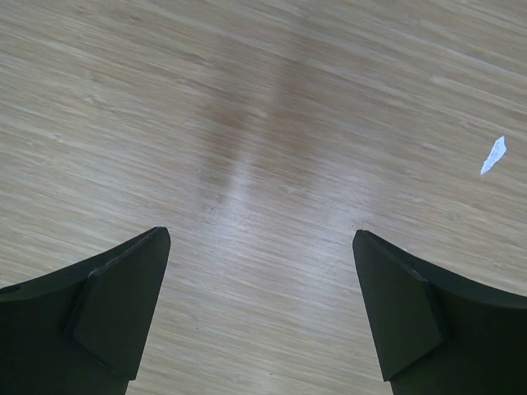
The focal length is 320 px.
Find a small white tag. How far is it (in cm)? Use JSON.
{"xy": [498, 150], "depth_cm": 23.4}
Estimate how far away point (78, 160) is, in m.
0.245
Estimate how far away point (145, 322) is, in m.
0.123
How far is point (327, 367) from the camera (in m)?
0.287
